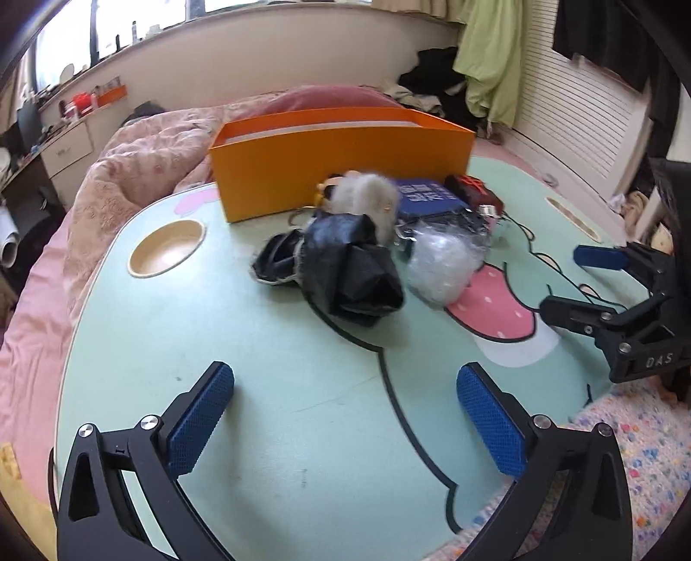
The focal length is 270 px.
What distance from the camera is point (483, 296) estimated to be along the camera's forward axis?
15.0 cm

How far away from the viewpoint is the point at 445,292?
0.135 metres

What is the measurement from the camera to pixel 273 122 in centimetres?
25.2

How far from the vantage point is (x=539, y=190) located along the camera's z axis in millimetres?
289

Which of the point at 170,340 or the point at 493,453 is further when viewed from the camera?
the point at 170,340

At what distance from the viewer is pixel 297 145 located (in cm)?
17.3

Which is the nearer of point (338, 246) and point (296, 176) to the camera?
point (338, 246)

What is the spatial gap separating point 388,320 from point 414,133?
160mm

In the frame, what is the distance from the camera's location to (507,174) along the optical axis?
1.027 feet

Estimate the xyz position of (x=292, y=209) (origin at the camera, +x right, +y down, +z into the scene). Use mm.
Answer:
(-43, -67, 214)

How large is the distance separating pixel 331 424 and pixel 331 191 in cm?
14.4

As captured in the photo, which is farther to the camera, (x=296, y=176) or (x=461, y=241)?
(x=296, y=176)

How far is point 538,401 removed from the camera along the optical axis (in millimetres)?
99

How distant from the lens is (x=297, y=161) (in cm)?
18.3

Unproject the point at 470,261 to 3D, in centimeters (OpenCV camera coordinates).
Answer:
(6.6, -1.5, 12.9)

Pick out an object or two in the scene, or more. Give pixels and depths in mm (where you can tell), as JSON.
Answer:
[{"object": "orange box", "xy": [340, 159], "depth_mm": 192}, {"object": "green cartoon table", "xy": [276, 423], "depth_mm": 100}, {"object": "clear plastic wad", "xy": [440, 263]}, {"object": "crumpled black bag", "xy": [350, 268], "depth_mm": 106}]

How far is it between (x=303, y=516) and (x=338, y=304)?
0.296 ft

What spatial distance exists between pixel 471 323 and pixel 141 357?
190 millimetres
